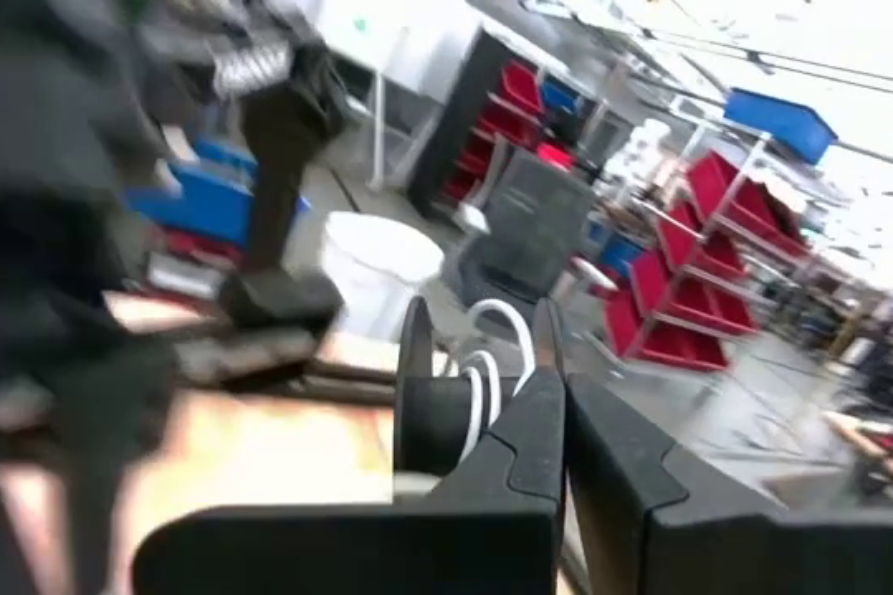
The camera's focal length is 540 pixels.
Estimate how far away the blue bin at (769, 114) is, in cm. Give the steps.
Physical size ≈ 61.7 cm
Edges: (731, 92), (828, 146)
Apparent size = √((828 − 731)² + (146 − 92)²) = 111 px
Distance = focal length × physical size ÷ apparent size = 540 × 61.7 ÷ 111 = 300.2 cm
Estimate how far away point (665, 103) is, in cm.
529.7
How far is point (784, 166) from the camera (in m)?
3.218
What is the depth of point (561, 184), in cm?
257.1
